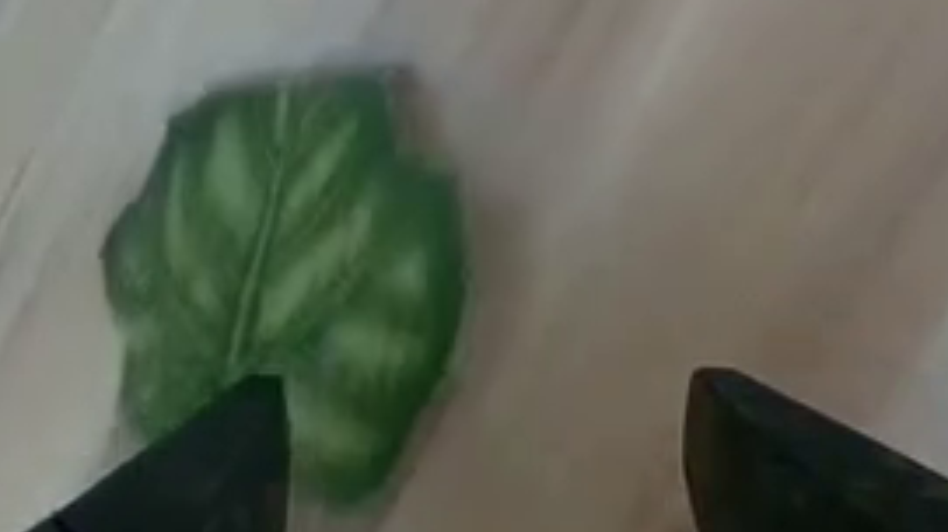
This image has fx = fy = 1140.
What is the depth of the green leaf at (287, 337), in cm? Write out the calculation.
Real span ~ 4.8 cm
Endpoints: (275, 80), (295, 485)
Span in pixels = sqrt((295 - 275)**2 + (485 - 80)**2) = 405 px
Distance from the camera = focal length * real span / span in pixels = 1140 * 4.8 / 405 = 13.5 cm
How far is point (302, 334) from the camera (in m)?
0.129
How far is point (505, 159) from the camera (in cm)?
14.0
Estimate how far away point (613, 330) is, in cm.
13.7
